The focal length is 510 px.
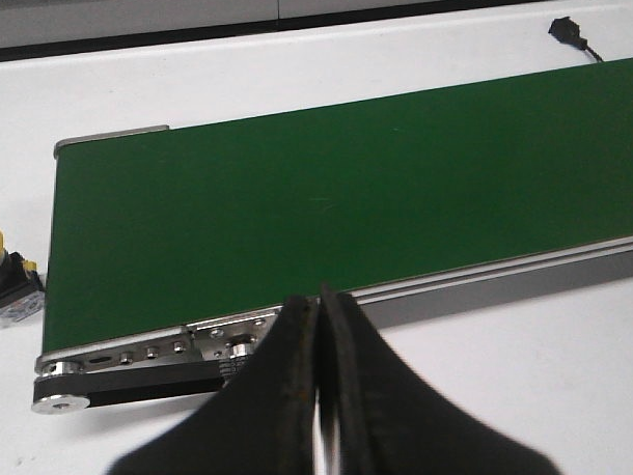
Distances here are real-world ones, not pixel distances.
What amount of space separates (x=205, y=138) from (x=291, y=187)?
0.245 feet

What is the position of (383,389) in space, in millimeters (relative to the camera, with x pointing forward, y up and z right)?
(74, -22, 10)

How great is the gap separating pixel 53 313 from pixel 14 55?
1.124ft

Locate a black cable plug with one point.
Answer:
(567, 32)

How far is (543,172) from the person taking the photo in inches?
13.53

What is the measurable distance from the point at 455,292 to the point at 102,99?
1.179ft

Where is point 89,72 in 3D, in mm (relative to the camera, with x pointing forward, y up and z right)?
(490, 161, -220)

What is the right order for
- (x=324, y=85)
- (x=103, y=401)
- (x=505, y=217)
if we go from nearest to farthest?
(x=103, y=401)
(x=505, y=217)
(x=324, y=85)

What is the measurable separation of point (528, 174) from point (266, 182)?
17.7 centimetres

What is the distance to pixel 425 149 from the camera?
35.4cm

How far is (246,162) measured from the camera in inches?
13.71

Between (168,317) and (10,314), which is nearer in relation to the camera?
(168,317)

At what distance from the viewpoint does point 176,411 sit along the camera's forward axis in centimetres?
33.1

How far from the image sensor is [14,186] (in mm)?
421

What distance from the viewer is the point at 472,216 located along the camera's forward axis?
0.325 m

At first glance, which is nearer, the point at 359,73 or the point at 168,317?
the point at 168,317

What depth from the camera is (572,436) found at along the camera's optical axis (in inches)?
12.85

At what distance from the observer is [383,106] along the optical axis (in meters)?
0.375
